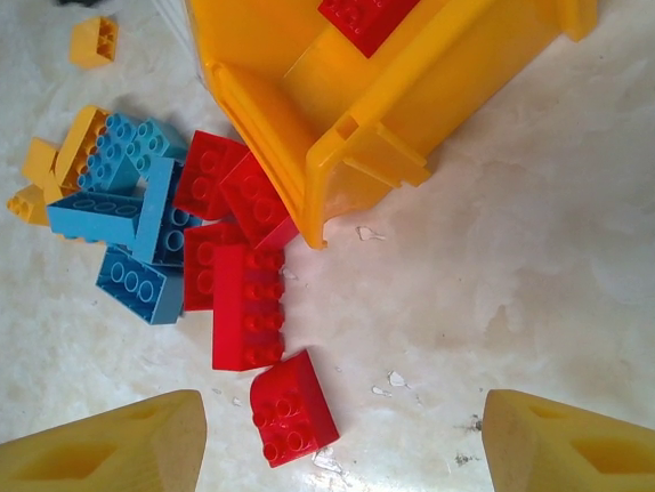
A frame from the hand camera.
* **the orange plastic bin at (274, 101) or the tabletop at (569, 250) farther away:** orange plastic bin
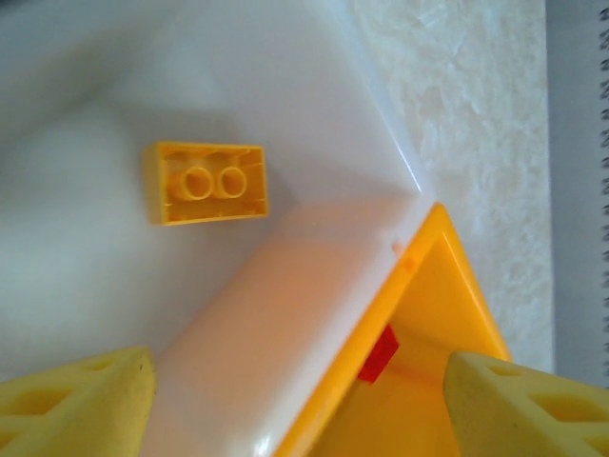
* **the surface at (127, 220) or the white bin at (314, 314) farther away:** surface at (127, 220)
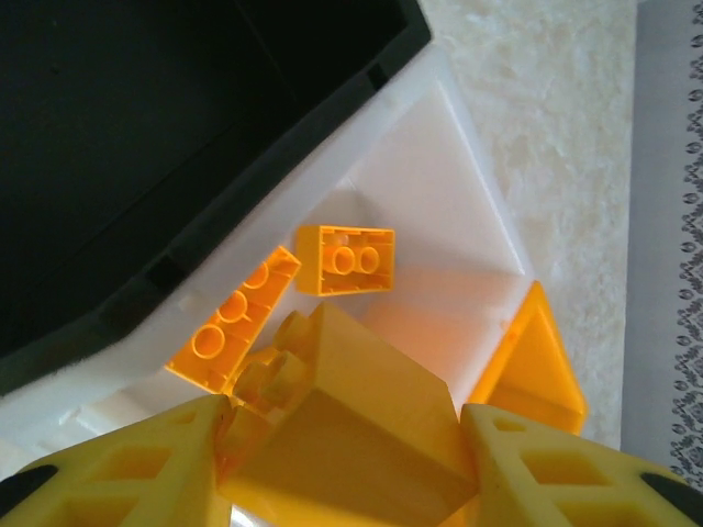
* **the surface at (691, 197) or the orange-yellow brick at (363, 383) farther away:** surface at (691, 197)
